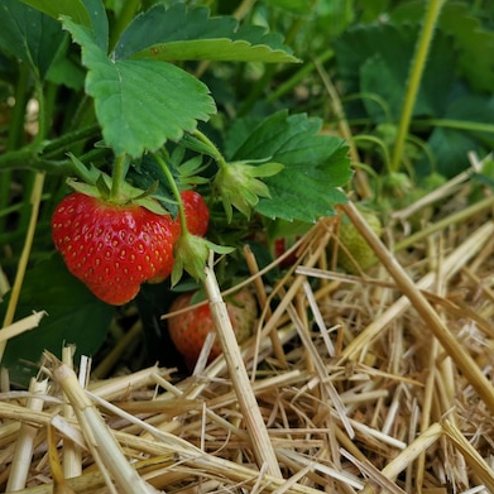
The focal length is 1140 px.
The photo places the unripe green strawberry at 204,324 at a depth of 372 millimetres.
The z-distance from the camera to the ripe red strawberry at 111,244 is 328 millimetres.
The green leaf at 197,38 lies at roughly 356 millimetres from the camera.
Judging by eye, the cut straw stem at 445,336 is 372 millimetres from the camera.
